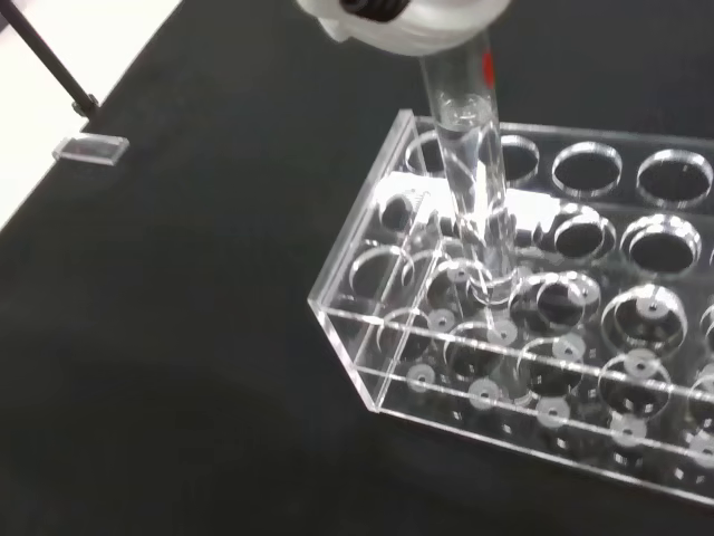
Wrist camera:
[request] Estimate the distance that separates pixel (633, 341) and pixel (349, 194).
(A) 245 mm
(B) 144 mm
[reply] (B) 144 mm
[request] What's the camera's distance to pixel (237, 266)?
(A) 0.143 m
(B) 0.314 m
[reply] (B) 0.314 m
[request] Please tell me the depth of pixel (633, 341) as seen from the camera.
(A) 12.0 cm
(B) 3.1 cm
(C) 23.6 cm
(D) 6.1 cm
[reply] (C) 23.6 cm
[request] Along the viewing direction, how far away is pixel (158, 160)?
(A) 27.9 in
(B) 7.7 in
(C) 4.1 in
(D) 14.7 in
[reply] (D) 14.7 in
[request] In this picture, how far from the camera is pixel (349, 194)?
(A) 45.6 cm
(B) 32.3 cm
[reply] (B) 32.3 cm
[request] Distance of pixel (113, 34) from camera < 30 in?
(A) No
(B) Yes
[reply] (A) No
